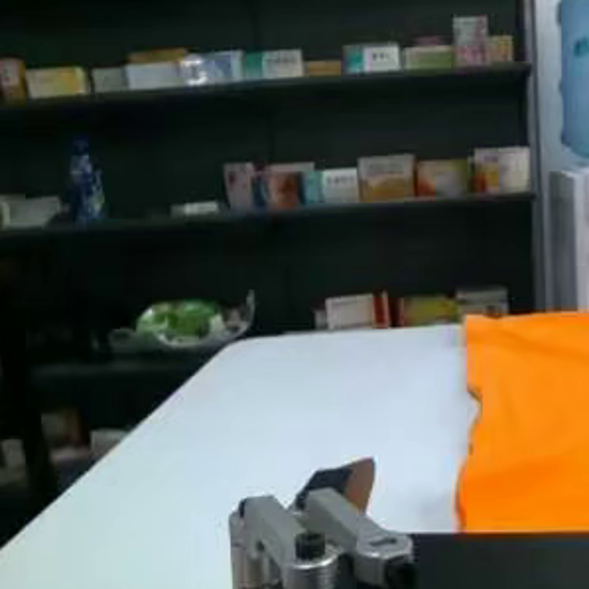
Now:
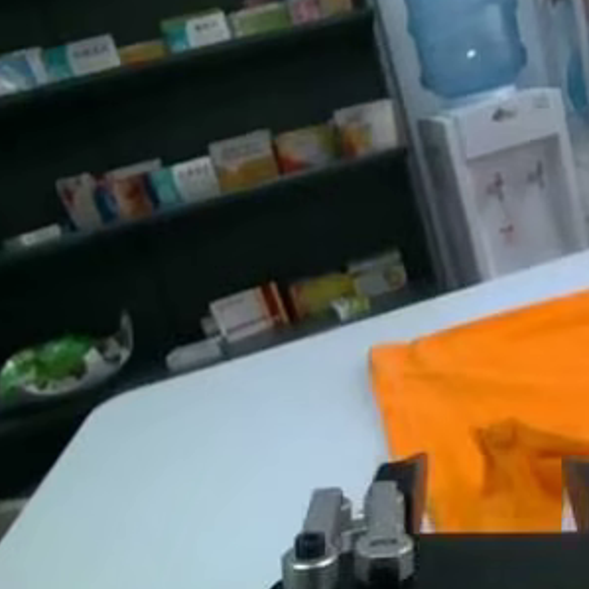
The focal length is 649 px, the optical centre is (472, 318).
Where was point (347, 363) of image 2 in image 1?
[440, 354]
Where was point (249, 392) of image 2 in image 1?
[353, 359]
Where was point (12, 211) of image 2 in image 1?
[183, 183]
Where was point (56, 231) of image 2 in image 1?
[214, 207]
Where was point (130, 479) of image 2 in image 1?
[248, 401]
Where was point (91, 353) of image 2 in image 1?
[216, 318]
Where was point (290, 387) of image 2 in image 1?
[389, 362]
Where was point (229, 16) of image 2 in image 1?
[403, 50]
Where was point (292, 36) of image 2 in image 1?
[452, 76]
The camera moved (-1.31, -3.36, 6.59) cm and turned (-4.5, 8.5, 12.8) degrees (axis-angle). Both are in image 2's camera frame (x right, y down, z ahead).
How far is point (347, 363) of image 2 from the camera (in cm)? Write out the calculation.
In image 1: (440, 354)
Lens distortion: small
With the camera's turn undone = (440, 354) rotated by (4.5, -8.5, -12.8) degrees = (346, 321)
Disparity in y = 321 - 363 = -42 px
Pixels from centre = 321 - 318 = 3 px
Depth = (focal length * move down - pixels from centre * move ahead) / disparity = (649 * (-3.36) - 3 * 6.59) / (-42) = (-2180.64 - 19.77) / (-42) = -2200.41 / (-42) = 52.4 cm
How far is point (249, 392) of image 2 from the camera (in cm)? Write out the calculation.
In image 1: (353, 359)
Lens distortion: small
With the camera's turn undone = (353, 359) rotated by (4.5, -8.5, -12.8) degrees = (258, 346)
Disparity in y = 346 - 392 = -46 px
Pixels from centre = 346 - 318 = 28 px
Depth = (focal length * move down - pixels from centre * move ahead) / disparity = (649 * (-3.36) - 28 * 6.59) / (-46) = (-2180.64 - 184.52) / (-46) = -2365.16 / (-46) = 51.4 cm
